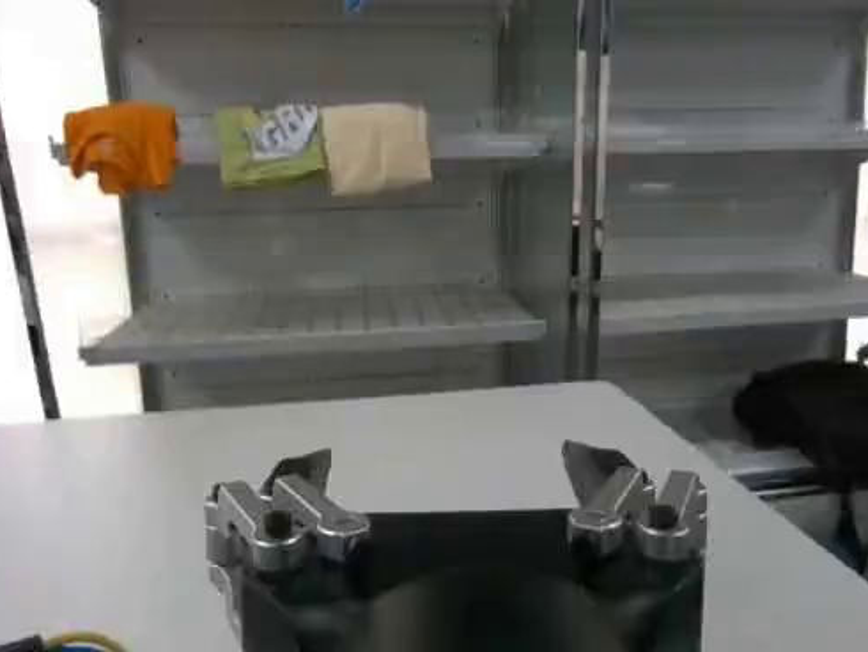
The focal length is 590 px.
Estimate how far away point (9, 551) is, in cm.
38.4
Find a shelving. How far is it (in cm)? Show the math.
Position in the image: (250, 325)
Edges: (109, 333), (523, 310)
Size in the image = sqrt((523 - 109)^2 + (333 - 310)^2) = 415 px
True size ≈ 86.2 cm
Depth = focal length * true size / size in the image = 590 * 86.2 / 415 = 122.5 cm
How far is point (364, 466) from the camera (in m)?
0.488
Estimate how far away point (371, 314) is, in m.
1.271
